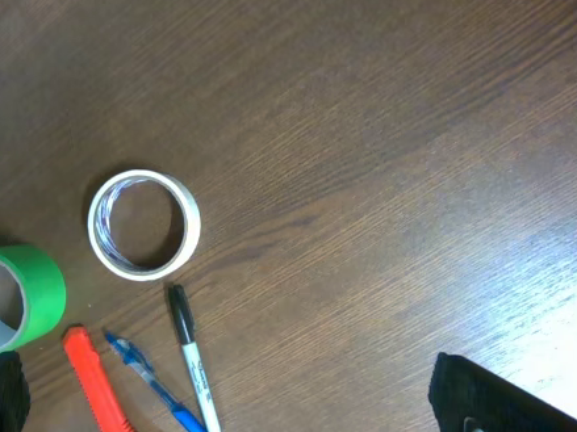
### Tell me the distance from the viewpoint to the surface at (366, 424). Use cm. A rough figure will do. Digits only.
35

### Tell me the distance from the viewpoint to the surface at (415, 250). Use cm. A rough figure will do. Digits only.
35

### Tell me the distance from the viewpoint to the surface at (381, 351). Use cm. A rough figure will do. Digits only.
35

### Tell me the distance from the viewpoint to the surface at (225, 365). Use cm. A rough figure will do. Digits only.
36

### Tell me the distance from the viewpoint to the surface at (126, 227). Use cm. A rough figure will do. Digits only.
36

